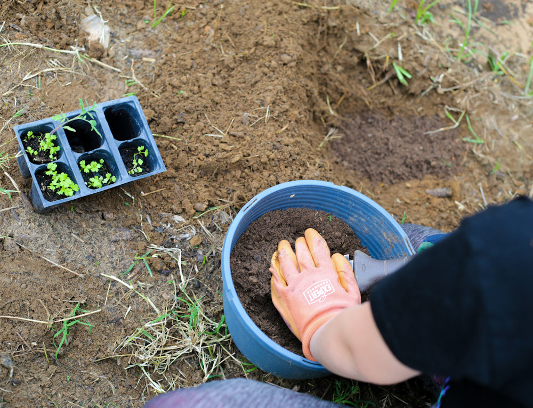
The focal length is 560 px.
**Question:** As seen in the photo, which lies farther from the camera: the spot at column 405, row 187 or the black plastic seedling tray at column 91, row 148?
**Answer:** Seen from the camera, of the spot at column 405, row 187 and the black plastic seedling tray at column 91, row 148 the further one is the spot at column 405, row 187.

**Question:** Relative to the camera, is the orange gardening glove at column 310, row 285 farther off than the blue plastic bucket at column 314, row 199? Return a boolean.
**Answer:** false

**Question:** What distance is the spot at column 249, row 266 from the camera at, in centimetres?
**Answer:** The picture puts the spot at column 249, row 266 at a depth of 83.0 centimetres.

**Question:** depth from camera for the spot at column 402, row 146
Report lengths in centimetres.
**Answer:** The spot at column 402, row 146 sits 106.9 centimetres from the camera.

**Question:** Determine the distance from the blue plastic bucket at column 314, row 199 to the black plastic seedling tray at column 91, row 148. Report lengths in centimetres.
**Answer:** The blue plastic bucket at column 314, row 199 and the black plastic seedling tray at column 91, row 148 sit about 36.4 centimetres from each other.

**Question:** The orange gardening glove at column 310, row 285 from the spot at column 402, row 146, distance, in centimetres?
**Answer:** Taking depth into account, the orange gardening glove at column 310, row 285 and the spot at column 402, row 146 are 43.1 centimetres apart.

